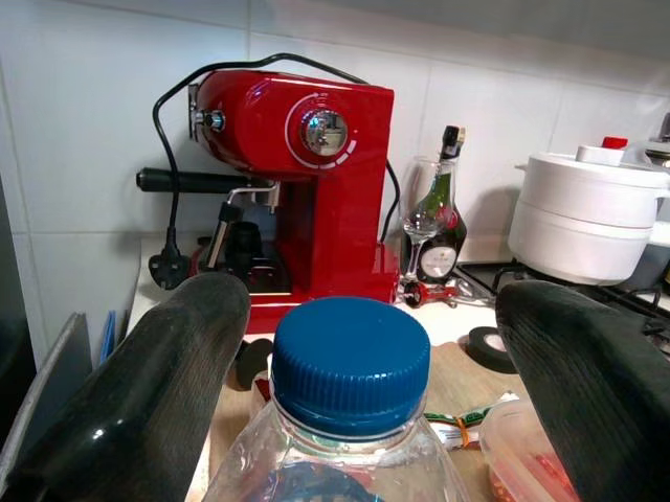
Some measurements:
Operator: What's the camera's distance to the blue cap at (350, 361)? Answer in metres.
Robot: 0.073 m.
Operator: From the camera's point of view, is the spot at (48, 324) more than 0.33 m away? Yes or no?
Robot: Yes.
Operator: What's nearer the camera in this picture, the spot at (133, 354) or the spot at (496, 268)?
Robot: The spot at (133, 354).
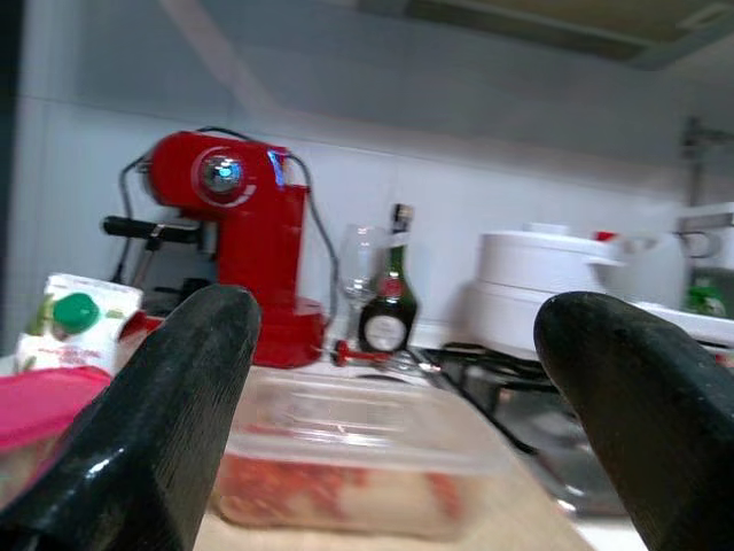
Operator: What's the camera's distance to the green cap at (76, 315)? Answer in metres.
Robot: 0.337 m.
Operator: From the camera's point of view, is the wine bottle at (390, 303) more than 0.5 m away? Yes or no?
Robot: Yes.
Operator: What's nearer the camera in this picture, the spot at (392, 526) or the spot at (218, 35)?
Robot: The spot at (392, 526).
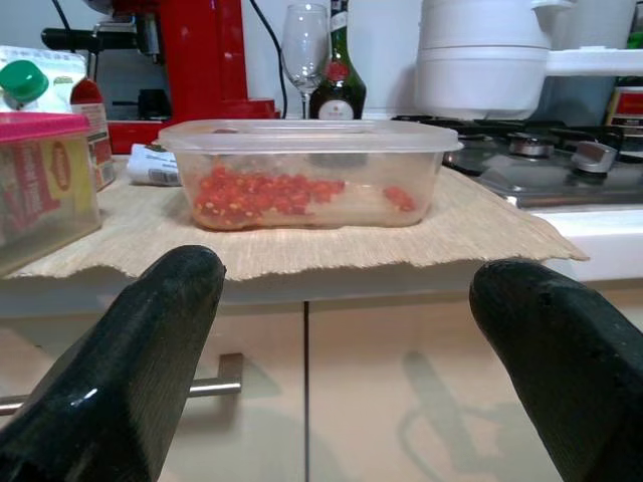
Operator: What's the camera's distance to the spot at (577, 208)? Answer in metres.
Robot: 0.309 m.
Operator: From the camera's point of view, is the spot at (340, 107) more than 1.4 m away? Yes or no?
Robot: No.
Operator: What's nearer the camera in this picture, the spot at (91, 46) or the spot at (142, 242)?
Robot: The spot at (142, 242).
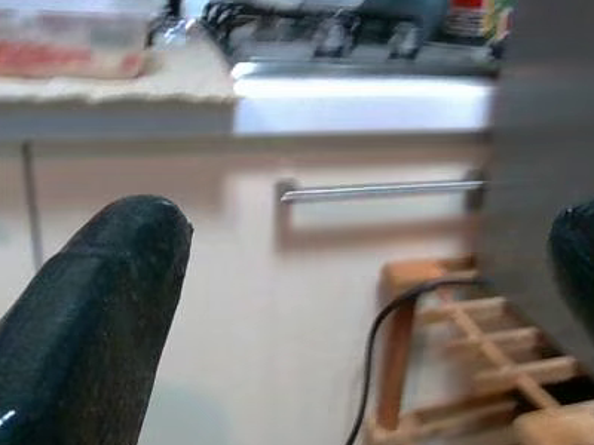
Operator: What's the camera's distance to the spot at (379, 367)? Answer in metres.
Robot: 0.614 m.
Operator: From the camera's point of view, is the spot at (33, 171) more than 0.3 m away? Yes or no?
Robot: Yes.
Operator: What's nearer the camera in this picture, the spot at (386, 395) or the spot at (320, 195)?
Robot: The spot at (320, 195).
